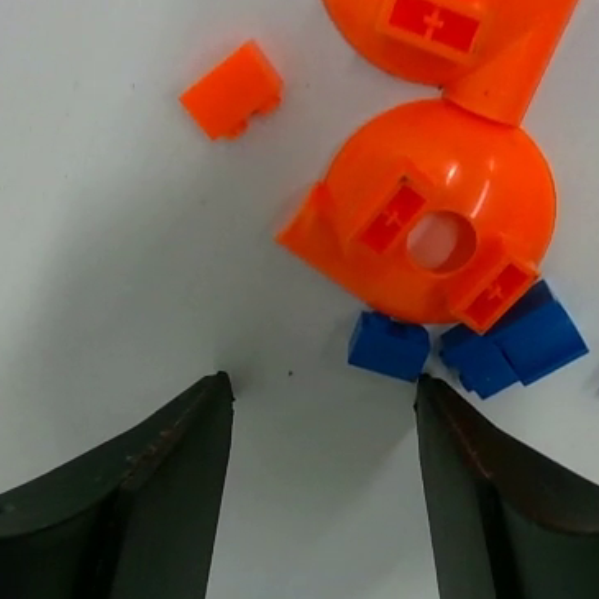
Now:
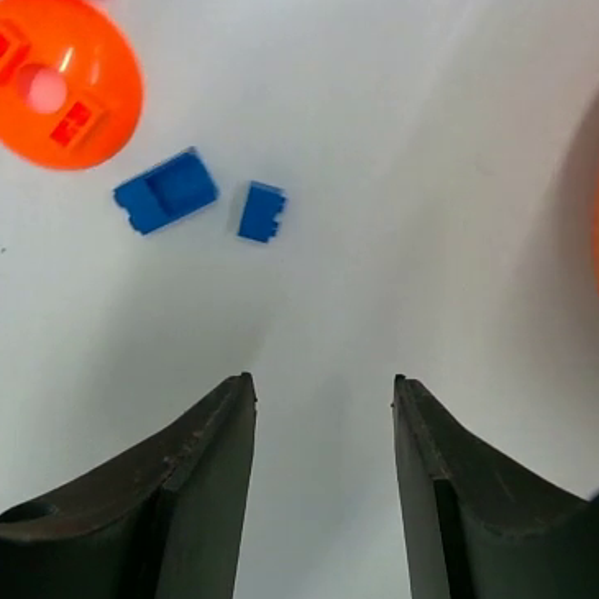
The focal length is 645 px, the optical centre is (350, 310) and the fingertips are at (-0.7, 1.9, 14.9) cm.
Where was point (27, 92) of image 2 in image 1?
[407, 243]
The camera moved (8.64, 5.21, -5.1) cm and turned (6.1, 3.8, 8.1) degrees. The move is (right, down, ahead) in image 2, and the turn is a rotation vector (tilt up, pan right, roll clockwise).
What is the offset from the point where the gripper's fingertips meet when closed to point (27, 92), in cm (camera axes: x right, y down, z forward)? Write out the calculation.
In image 1: (407, 243)
Lens distortion: small
Corrected for the turn = (407, 243) rotated by (-6.1, -3.8, -8.1) degrees = (359, 308)
Disparity in x = 359 - 27 = 332 px
Pixels from centre = 359 - 350 = 9 px
Depth = (focal length * move right - pixels from centre * move ahead) / disparity = (645 * 8.64 - 9 * (-5.1)) / 332 = (5572.8 - (-45.9)) / 332 = 5618.7 / 332 = 16.9 cm
Right of the camera ≈ -8.6 cm
Down from the camera ≈ -5.8 cm
Offset = (right, down, depth) - fingertips = (-8.6, -5.8, 16.9) - (-0.7, 1.9, 14.9) = (-7.9, -7.7, 2.0) cm
Between the fingers? no
